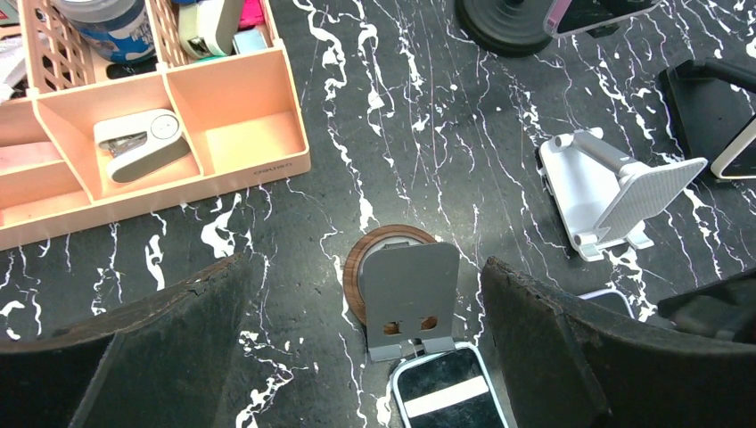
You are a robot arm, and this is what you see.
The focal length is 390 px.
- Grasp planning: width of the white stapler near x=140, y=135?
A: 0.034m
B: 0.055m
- B
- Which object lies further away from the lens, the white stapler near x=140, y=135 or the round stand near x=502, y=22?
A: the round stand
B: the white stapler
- A
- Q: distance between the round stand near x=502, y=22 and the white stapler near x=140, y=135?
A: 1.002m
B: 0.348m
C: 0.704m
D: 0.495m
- B
